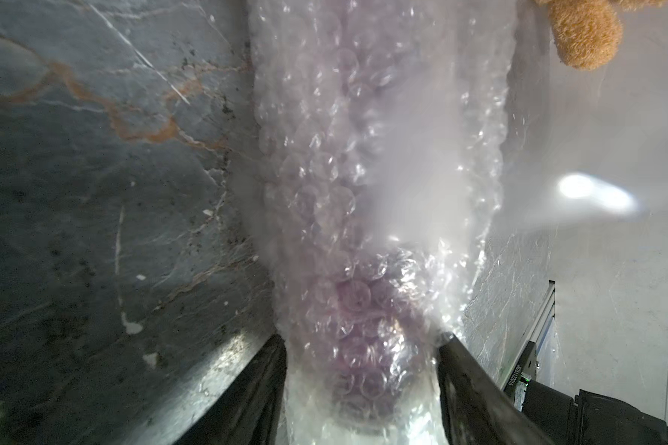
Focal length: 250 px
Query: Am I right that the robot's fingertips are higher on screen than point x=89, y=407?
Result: Yes.
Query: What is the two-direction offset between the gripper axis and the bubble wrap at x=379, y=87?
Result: Right 0.006 meters, up 0.085 meters.
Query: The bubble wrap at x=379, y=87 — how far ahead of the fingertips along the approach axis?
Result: Approx. 0.020 meters.
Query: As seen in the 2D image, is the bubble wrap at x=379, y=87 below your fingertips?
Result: No.
